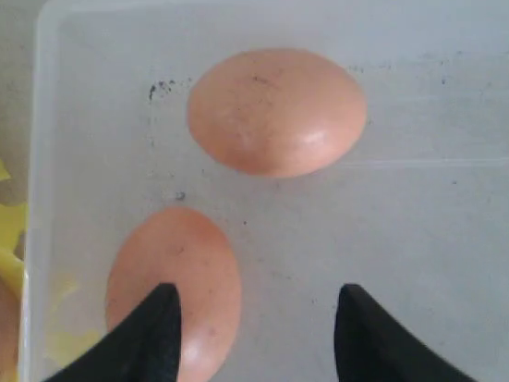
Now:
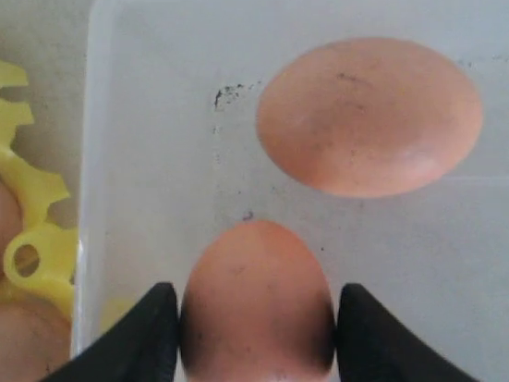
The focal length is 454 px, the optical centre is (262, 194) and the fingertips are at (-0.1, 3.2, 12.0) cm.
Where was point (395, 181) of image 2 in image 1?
[301, 164]
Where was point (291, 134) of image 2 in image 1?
[216, 126]
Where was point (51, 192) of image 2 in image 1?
out of view
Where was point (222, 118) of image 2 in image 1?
[156, 110]
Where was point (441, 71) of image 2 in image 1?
[333, 77]
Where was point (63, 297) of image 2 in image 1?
[7, 267]
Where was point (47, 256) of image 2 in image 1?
out of view
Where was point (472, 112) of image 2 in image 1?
[357, 110]
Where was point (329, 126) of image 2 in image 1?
[247, 119]
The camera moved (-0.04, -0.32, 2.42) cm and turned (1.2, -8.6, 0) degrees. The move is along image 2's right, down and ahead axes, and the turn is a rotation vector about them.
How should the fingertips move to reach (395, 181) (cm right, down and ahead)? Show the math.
Same point in image 1: (301, 164)
Lens distortion: small
With the camera's turn undone = (301, 164) rotated by (-1.2, 8.6, 0) degrees = (371, 173)
Parallax in x = 371 - 395 = -24 px
Pixels from centre = 371 - 262 = 109 px
Depth = (focal length × move right - pixels from centre × move ahead) / parallax = (454 × (-0.04) - 109 × 2.42) / (-24) = (-18.16 - 263.78) / (-24) = -281.94 / (-24) = 11.7 cm
Right of the camera = (x - centre x) × depth / focal length = (395 - 262) × 11.7 / 454 = 3.4 cm
Down from the camera = (y - centre y) × depth / focal length = (181 - 194) × 11.7 / 454 = -0.3 cm
Offset = (right, down, depth) - fingertips = (3.4, -0.3, 11.7) - (-0.1, 3.2, 12.0) = (3.5, -3.5, -0.3) cm
Between the fingers? no
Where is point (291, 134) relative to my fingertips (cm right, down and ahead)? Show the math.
Same point in image 1: (216, 126)
Lens distortion: small
With the camera's turn undone = (216, 126) rotated by (-1.2, 8.6, 0) degrees = (284, 136)
Parallax in x = 284 - 291 = -7 px, too small to triangulate
Depth by eye ≈ 11.6 cm
Right of the camera = (x - centre x) × depth / focal length = (291 - 262) × 11.6 / 454 = 0.7 cm
Down from the camera = (y - centre y) × depth / focal length = (134 - 194) × 11.6 / 454 = -1.5 cm
Offset = (right, down, depth) - fingertips = (0.7, -1.5, 11.6) - (-0.1, 3.2, 12.0) = (0.8, -4.7, -0.4) cm
Between the fingers? no
